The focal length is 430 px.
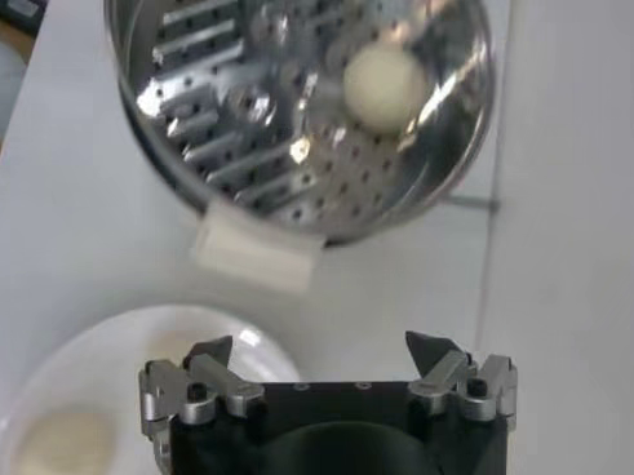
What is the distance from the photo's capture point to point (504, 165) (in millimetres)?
598

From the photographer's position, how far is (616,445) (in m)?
0.361

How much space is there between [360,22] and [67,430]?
47.9 cm

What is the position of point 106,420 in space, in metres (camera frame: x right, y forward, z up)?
(-0.212, 0.414, -0.183)

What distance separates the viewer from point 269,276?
29.6cm

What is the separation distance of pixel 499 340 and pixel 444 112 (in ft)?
0.980

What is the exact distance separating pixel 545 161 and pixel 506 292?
0.167 meters

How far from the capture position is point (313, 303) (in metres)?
0.499

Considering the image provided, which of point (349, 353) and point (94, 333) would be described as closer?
point (94, 333)

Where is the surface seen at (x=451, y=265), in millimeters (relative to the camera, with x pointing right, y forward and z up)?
(174, 559, -36)

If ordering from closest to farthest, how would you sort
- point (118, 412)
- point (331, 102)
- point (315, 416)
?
point (315, 416), point (331, 102), point (118, 412)

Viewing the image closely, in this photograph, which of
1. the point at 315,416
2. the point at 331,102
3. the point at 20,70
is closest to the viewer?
the point at 315,416

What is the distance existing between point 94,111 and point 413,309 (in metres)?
0.438

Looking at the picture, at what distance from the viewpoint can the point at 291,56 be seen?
37.2 centimetres

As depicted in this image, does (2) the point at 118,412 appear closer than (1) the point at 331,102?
No

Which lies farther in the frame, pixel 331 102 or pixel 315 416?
pixel 331 102

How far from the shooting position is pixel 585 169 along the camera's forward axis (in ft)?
1.537

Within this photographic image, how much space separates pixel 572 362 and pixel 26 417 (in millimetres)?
528

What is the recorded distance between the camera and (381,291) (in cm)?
52.5

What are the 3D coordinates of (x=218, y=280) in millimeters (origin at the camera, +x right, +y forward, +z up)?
(-110, 473, -48)

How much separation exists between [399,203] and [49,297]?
35.9 cm

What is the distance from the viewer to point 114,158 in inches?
18.16

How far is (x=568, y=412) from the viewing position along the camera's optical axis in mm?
409
